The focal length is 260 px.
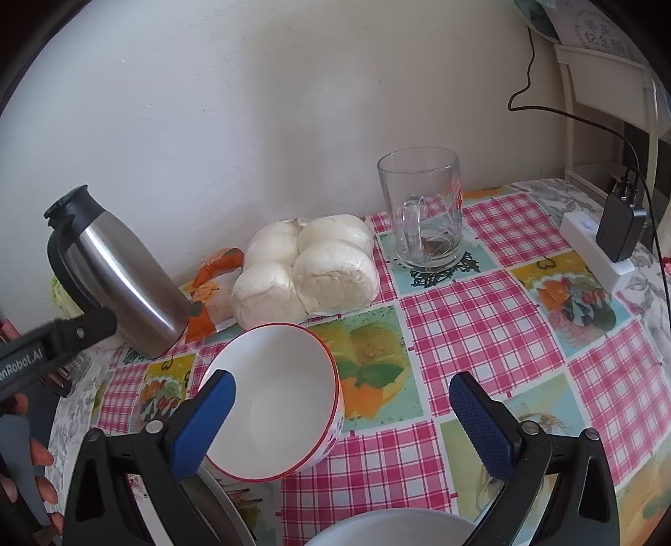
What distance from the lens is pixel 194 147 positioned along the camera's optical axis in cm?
30.3

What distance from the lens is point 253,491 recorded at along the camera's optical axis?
0.514ft

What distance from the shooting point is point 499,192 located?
1.045ft

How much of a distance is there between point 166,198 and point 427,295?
434 mm

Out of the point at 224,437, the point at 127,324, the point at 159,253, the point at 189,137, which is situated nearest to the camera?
the point at 224,437

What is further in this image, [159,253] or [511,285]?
[159,253]

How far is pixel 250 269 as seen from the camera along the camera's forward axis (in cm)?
23.6

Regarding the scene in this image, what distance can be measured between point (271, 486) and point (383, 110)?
1.524 feet

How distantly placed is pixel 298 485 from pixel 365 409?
0.267ft

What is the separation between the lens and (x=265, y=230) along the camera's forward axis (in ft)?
0.944

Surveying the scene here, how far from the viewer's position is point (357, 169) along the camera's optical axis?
37.0 centimetres

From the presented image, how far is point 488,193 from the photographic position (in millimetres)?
326

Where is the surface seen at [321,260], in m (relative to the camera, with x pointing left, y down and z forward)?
(0.016, -0.030, 0.216)

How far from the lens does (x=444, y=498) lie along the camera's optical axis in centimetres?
12.1

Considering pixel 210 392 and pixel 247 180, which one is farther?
pixel 247 180

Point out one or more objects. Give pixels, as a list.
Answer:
- glass mug [424,209]
- power strip [596,247]

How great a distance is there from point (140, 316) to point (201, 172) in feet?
0.784

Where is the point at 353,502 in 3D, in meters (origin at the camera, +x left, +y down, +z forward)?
(-0.009, 0.143, 0.137)
